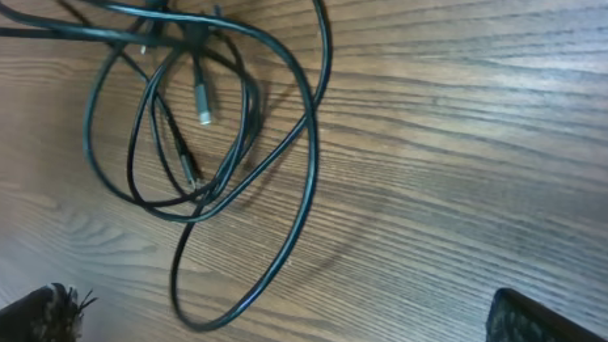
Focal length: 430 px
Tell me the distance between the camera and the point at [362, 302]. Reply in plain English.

The point at [362, 302] sits about 25.7 cm away.

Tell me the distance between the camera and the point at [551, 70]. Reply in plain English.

The point at [551, 70] sits about 18.4 cm away.

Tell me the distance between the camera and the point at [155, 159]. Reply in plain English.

The point at [155, 159] sits about 35.4 cm away.

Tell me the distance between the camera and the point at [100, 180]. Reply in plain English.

The point at [100, 180] sits about 41.0 cm away.

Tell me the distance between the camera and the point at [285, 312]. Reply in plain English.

The point at [285, 312] sits about 29.4 cm away.

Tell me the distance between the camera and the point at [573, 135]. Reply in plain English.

The point at [573, 135] sits about 18.3 cm away.

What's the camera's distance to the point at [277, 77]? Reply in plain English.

Roughly 26.9 cm from the viewpoint.

